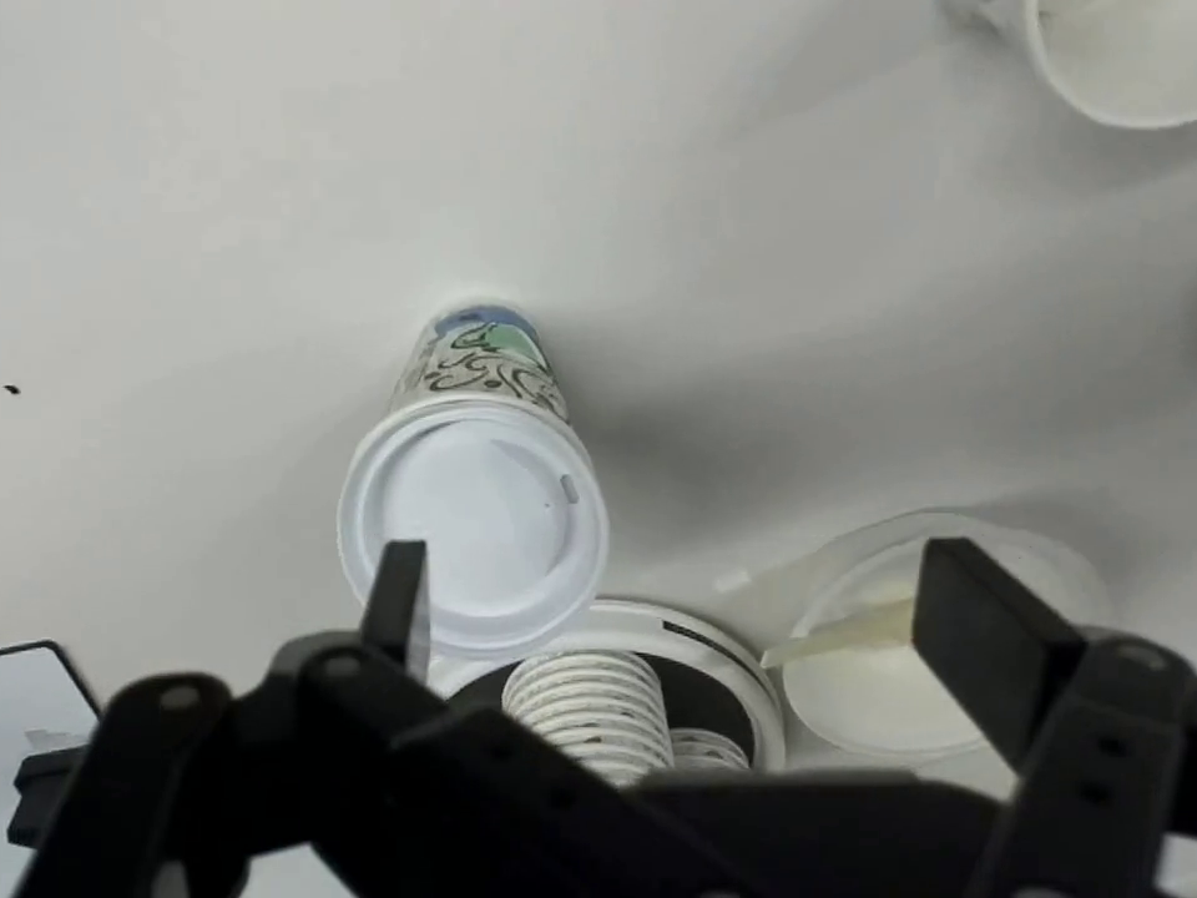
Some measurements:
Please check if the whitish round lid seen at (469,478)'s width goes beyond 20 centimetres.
No.

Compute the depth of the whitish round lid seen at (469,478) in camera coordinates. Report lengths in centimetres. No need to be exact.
Roughly 31 centimetres.

